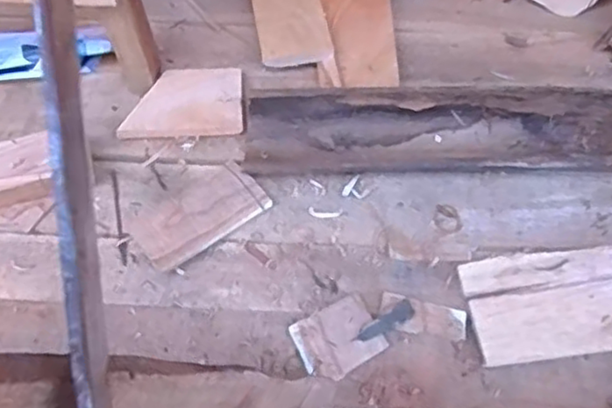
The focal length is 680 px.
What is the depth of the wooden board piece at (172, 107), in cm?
78.6
